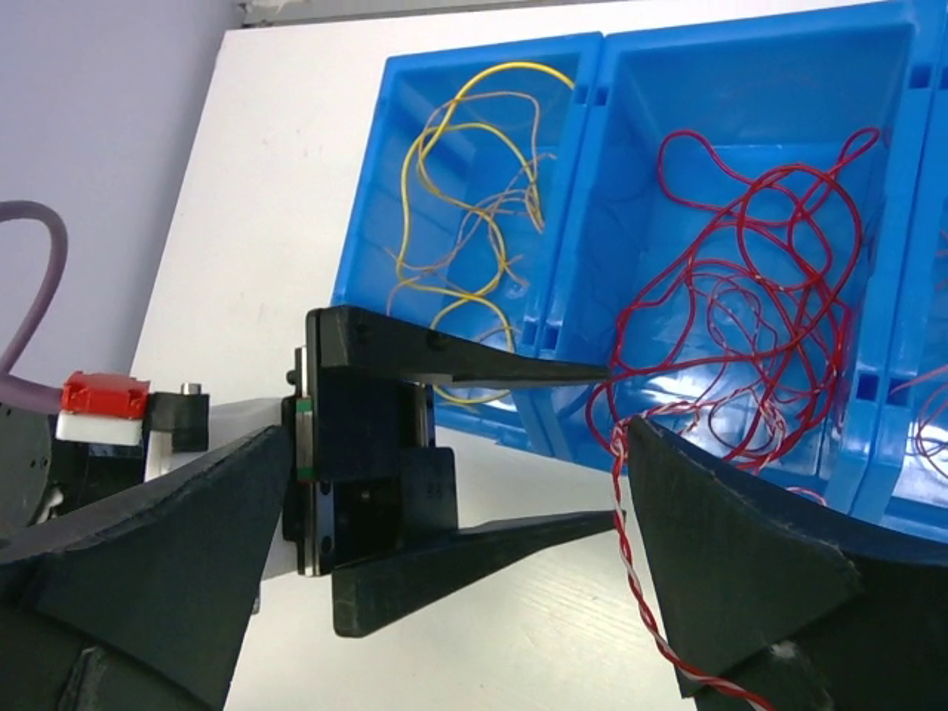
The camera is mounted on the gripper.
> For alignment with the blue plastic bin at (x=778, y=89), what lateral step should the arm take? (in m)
Looks like 0.169 m to the right.
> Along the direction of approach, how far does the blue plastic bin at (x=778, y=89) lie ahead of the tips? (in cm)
23.1 cm from the fingertips.
